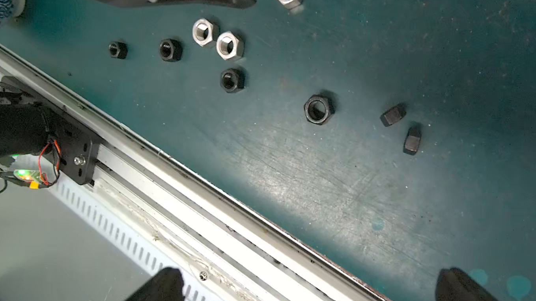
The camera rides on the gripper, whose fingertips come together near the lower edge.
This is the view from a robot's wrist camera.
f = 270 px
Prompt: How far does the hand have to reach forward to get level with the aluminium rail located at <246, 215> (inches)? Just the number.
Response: 6.0

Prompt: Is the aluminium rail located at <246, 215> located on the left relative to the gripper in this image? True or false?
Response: true

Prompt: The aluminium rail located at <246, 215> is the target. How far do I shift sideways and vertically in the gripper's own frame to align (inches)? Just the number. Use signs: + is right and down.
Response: [-2.4, 4.3]

